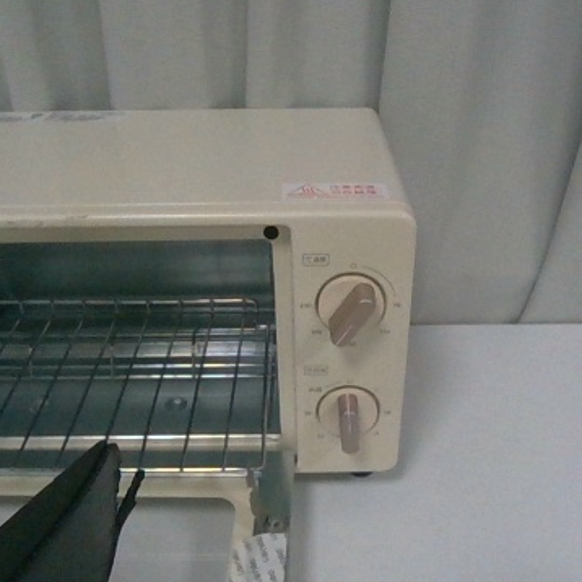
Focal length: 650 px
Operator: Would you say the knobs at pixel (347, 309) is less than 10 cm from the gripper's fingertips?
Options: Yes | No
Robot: No
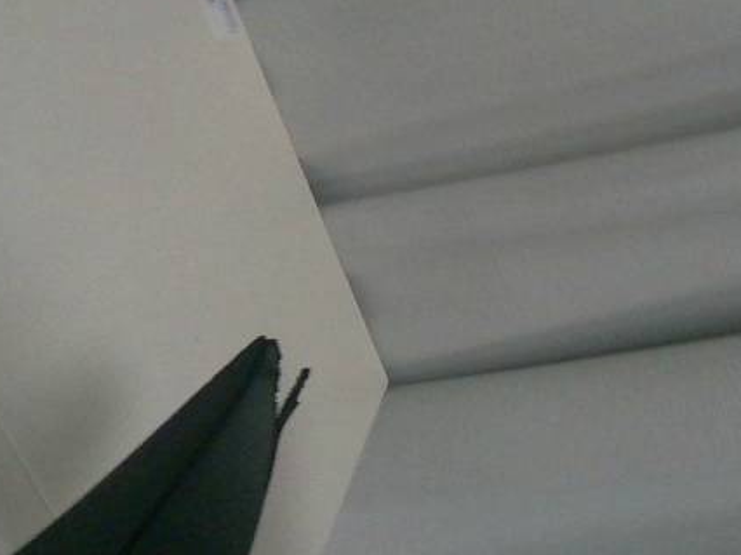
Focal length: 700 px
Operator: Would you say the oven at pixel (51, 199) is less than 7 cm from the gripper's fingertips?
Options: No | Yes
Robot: No
